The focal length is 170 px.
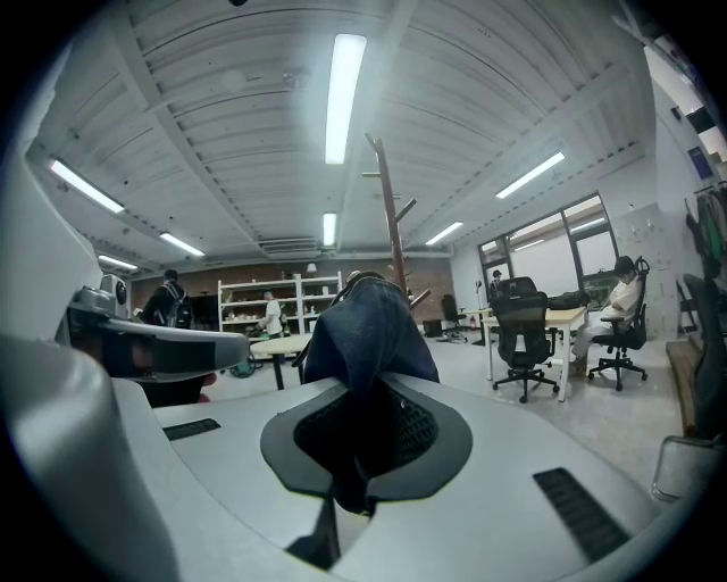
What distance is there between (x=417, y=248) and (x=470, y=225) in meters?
1.557

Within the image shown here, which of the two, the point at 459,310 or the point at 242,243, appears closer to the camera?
the point at 242,243

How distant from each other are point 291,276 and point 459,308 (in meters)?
4.777

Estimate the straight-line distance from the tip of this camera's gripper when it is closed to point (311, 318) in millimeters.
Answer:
3939

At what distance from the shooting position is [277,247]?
3.622m

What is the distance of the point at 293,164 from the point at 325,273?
2952mm

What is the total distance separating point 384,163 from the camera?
21.48 inches

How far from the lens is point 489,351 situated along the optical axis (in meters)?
1.653

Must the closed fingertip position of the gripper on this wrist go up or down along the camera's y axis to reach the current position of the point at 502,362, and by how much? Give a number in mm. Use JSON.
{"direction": "down", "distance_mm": 961}

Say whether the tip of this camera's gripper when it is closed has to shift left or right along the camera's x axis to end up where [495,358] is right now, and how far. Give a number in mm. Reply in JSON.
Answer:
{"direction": "right", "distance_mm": 1898}

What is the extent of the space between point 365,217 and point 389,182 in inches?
115.66

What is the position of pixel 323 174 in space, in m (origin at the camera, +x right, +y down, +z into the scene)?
(-0.617, -1.544, 1.983)

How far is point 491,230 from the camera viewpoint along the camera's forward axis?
3.685 metres

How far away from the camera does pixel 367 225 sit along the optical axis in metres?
3.593

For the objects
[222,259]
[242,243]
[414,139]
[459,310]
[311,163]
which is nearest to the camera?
[414,139]

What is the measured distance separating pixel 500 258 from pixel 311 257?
4.840 m

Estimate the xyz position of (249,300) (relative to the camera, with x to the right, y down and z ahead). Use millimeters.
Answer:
(-2891, 248, 3618)

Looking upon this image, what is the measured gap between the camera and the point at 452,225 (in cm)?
308.8

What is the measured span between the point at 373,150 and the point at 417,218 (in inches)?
80.78

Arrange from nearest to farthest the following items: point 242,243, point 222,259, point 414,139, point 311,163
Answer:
point 414,139, point 311,163, point 242,243, point 222,259

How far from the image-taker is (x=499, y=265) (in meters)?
3.748

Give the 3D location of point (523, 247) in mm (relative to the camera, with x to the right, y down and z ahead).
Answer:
(3548, -998, 3103)

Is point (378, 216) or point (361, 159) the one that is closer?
point (361, 159)

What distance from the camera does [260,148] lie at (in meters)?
1.359

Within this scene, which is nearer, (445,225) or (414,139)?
(414,139)

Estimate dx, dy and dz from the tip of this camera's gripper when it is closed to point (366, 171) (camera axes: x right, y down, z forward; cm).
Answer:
(-3.6, -165.4, 191.6)

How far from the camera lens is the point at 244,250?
12.299 ft
